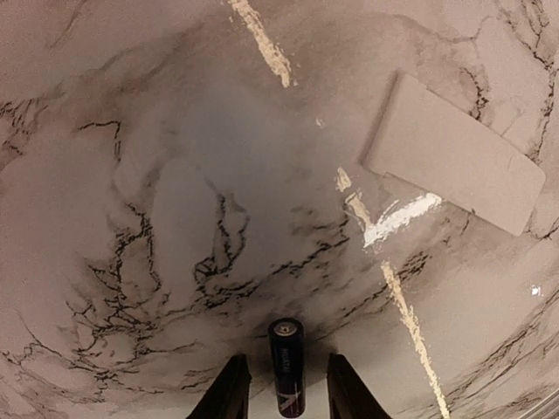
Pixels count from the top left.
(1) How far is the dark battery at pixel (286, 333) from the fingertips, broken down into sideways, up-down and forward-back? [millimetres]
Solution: 1 mm left, then 23 mm up, then 4 mm back
